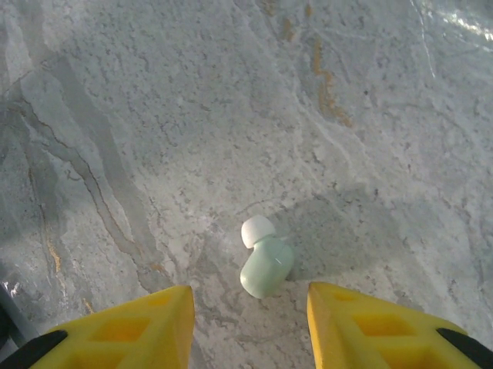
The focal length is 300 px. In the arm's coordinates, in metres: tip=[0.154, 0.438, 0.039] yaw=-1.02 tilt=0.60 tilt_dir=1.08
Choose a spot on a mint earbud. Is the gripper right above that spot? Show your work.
Mint earbud: pixel (266, 261)
Spot straight below the gripper: (260, 289)
Offset right in the image ≈ 0.002 m
Offset up in the image ≈ 0.009 m
Image right, in the arm's axes = (cos(yaw), sin(yaw)) = (cos(-1.02), sin(-1.02)) = (0.523, -0.852)
Image up, in the arm's axes = (-sin(yaw), cos(yaw)) = (0.852, 0.523)
Move = offset right × image right + offset up × image up = 0.002 × (0.523, -0.852) + 0.009 × (0.852, 0.523) = (0.009, 0.003) m
Goal = tip + move = (0.154, 0.438) + (0.009, 0.003) = (0.163, 0.441) m
Length of the move = √(0.009² + 0.003²) = 0.009 m
Lined up (within 0.02 m)? 0.009 < 0.02, so yes
